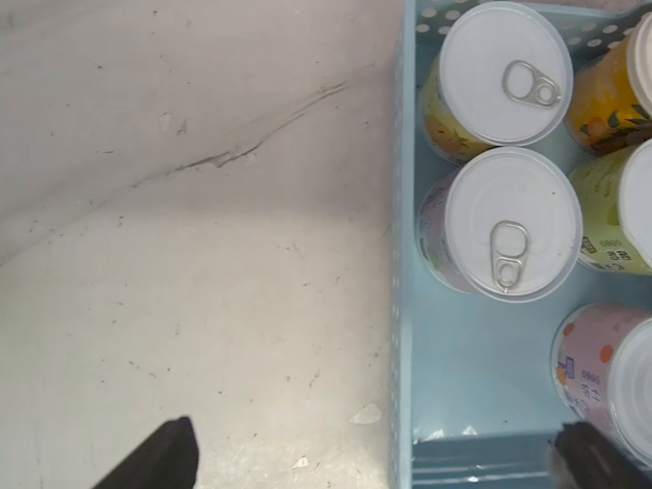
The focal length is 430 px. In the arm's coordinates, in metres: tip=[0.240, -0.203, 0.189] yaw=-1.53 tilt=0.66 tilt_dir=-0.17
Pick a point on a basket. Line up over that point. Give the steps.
Basket: at (479, 414)
Spot straight below the gripper: (338, 343)
Error right in the image ≈ 0.088 m
Error up in the image ≈ -0.042 m
Image right, in the arm's axes = (cos(yaw), sin(yaw)) = (cos(-1.53), sin(-1.53)) = (0.041, -0.999)
Image up, in the arm's axes = (-sin(yaw), cos(yaw)) = (0.999, 0.041)
Move = error right * image right + error up * image up = 0.088 * (0.041, -0.999) + (-0.042) * (0.999, 0.041) = (-0.038, -0.090) m
Target = tip + move = (0.240, -0.203) + (-0.038, -0.090) = (0.202, -0.293) m
Length of the move = sqrt((-0.038)^2 + (-0.090)^2) = 0.098 m
Lined up already (within 0.02 m)? 0.098 >= 0.02, so no
